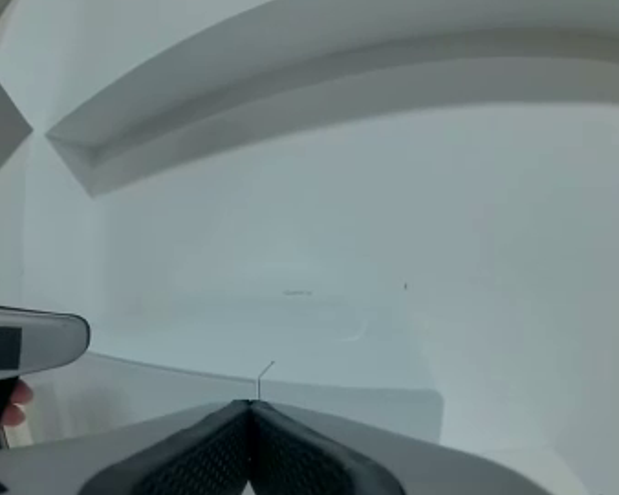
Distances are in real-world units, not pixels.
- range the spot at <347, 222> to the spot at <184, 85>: 43.7 centimetres
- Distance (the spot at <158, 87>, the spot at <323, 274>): 50.2 centimetres
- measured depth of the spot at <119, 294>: 56.7 centimetres
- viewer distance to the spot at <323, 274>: 45.7 centimetres
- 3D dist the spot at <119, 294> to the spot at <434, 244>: 67.8 centimetres
